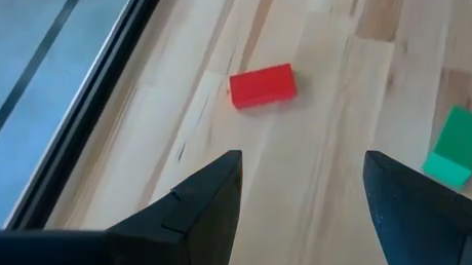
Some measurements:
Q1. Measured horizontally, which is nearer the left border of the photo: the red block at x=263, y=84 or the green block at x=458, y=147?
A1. The red block.

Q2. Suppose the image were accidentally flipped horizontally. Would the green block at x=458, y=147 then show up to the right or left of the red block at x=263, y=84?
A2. Left.

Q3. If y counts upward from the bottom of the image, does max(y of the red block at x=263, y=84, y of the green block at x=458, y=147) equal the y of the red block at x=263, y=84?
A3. Yes.

